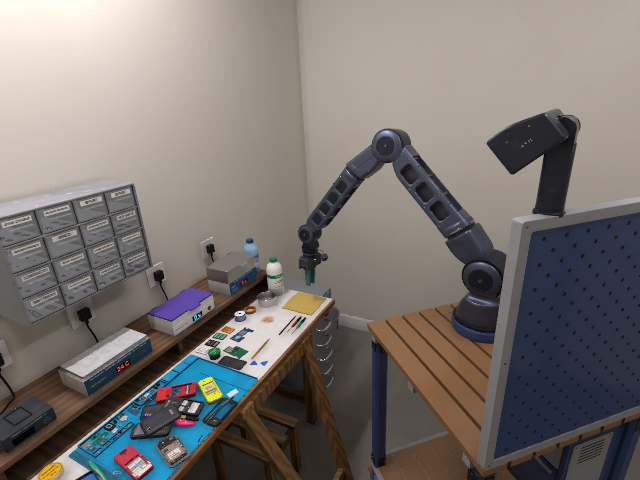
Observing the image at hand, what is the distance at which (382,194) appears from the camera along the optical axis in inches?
91.99

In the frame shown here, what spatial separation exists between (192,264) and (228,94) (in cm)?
81.1

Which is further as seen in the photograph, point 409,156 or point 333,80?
point 333,80

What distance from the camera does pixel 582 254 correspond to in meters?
0.70

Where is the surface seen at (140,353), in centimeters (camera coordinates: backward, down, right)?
(-123.7, 37.1, -58.7)

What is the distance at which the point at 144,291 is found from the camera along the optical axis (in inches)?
59.08

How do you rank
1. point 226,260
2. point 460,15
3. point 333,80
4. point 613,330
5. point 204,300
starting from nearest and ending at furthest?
point 613,330 → point 204,300 → point 226,260 → point 460,15 → point 333,80

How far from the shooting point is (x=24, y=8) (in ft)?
3.39

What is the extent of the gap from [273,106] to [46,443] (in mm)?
1754

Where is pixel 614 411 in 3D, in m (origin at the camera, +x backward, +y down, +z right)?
(-0.925, 0.420, 0.720)

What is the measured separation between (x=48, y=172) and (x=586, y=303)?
4.721ft

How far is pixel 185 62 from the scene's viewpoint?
1.53 metres

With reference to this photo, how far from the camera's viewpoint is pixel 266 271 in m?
1.82

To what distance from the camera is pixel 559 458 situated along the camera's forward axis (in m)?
1.01

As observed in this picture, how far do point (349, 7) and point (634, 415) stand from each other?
2124 mm

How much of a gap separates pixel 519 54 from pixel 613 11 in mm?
360

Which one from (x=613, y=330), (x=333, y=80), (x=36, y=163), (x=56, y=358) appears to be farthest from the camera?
(x=333, y=80)

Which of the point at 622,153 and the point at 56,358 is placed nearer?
the point at 56,358

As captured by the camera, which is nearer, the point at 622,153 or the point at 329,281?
the point at 622,153

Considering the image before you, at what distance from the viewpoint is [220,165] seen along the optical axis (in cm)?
179.2

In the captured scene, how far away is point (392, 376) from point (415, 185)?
145.5cm

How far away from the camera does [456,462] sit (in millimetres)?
1586

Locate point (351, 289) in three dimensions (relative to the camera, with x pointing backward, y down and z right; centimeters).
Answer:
(-269.2, 35.2, 22.4)
